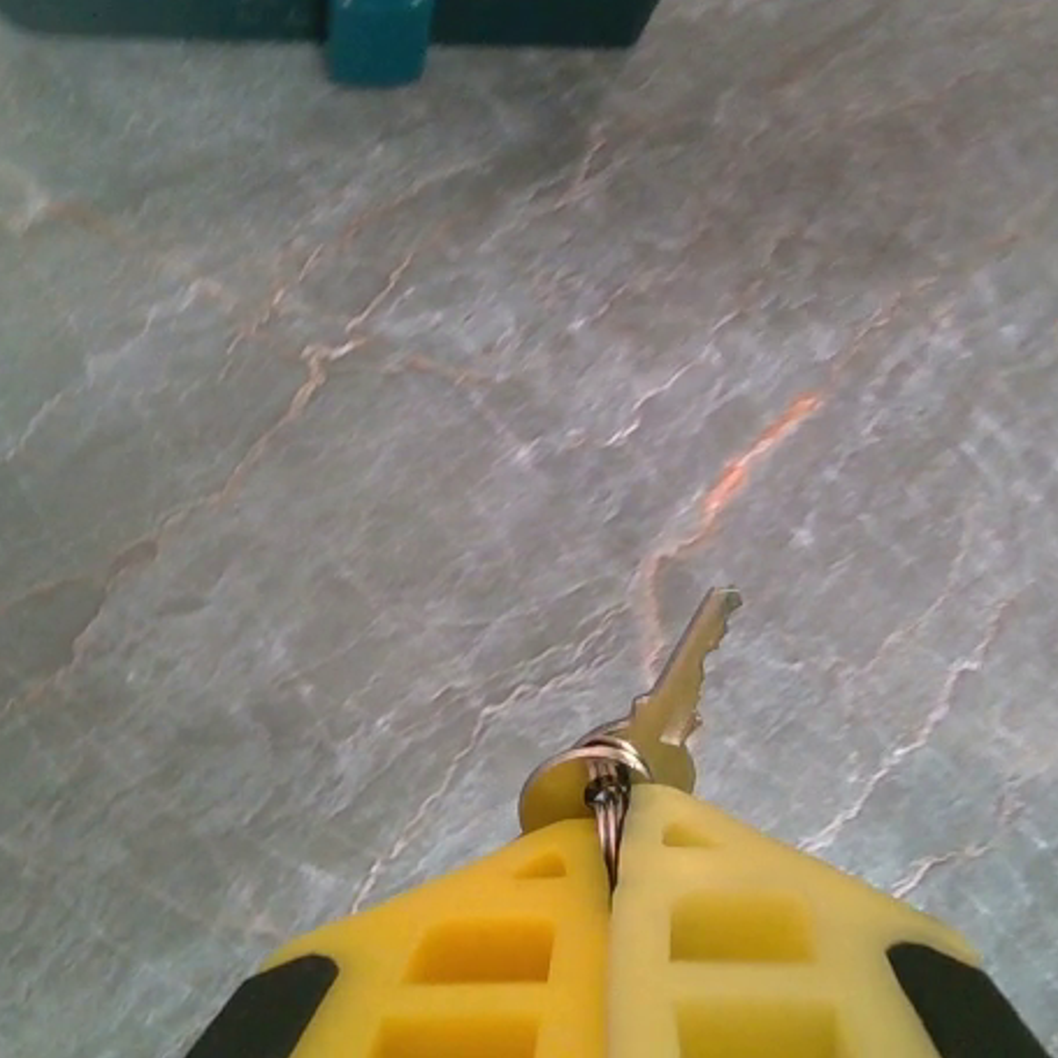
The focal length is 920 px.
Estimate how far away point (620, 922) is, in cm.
6.8
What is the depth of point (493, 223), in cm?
23.7
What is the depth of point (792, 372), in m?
0.258
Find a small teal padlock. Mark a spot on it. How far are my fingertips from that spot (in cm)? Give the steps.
Where the fingertips would meet: at (613, 843), depth ≈ 9.4 cm
Small teal padlock: at (383, 3), depth ≈ 21.3 cm
Ahead = object depth - fingertip depth = 21.3 - 9.4 = 11.9 cm
Right of the fingertips ≈ -5.2 cm
Down from the fingertips ≈ -15.3 cm
Straight-line distance = sqrt(ahead^2 + right^2 + down^2) = sqrt(11.9^2 + (-5.2)^2 + (-15.3)^2) = 20.1 cm
